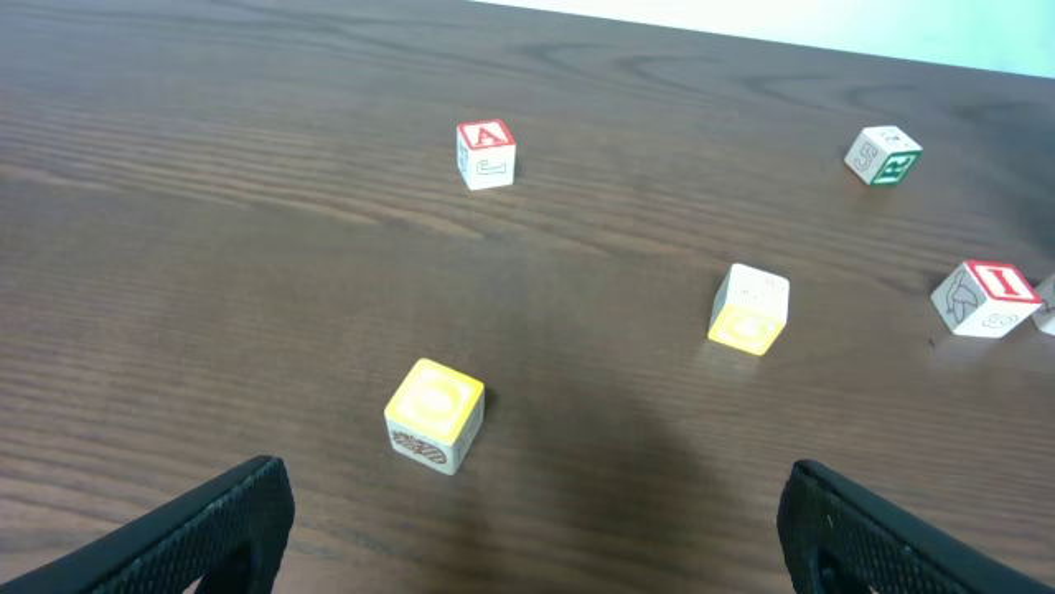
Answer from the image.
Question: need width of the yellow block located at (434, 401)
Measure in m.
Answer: roughly 0.029m

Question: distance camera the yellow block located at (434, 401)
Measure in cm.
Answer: roughly 20.7cm

